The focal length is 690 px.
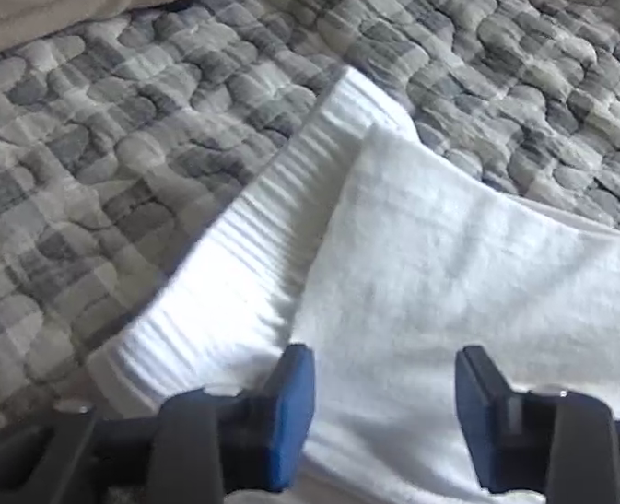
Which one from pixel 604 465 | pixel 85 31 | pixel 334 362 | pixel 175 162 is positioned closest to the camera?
pixel 604 465

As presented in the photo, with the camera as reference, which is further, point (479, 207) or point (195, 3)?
point (195, 3)

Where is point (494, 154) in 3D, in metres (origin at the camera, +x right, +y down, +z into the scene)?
(0.064, -0.034, 0.233)

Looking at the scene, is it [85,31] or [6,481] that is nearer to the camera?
[6,481]

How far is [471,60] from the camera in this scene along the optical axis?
260 mm

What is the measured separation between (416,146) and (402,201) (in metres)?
0.017

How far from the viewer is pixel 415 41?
0.841 feet

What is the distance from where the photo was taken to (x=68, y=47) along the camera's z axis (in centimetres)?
24.3

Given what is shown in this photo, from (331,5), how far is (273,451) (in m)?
0.202

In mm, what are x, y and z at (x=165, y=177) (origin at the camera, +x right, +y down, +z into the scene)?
(-45, -23, 212)

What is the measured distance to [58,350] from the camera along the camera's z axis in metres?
0.175

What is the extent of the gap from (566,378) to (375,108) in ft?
0.295

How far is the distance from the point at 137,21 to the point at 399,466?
0.195 m

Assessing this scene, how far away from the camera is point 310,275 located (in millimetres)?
178

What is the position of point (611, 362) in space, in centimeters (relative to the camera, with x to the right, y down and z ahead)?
(8.1, 3.1, 17.3)

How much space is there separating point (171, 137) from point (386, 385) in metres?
0.109

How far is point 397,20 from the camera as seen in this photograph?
0.259m

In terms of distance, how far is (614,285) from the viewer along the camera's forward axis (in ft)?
0.612

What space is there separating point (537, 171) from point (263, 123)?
0.316 ft

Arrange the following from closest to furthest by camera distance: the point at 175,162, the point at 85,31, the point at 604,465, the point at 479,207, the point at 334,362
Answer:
the point at 604,465 < the point at 334,362 < the point at 479,207 < the point at 175,162 < the point at 85,31

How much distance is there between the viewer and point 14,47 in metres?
0.238

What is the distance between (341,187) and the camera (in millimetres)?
184

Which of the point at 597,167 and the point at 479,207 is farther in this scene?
the point at 597,167
